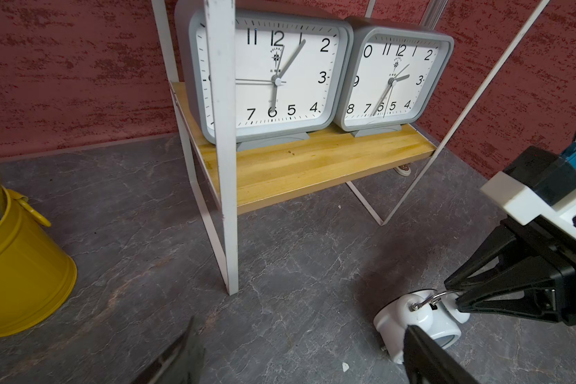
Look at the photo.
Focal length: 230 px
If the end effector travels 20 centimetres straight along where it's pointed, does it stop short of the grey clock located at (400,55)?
Yes.
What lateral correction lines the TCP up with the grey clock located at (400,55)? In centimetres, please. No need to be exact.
11 centimetres to the right, more or less.
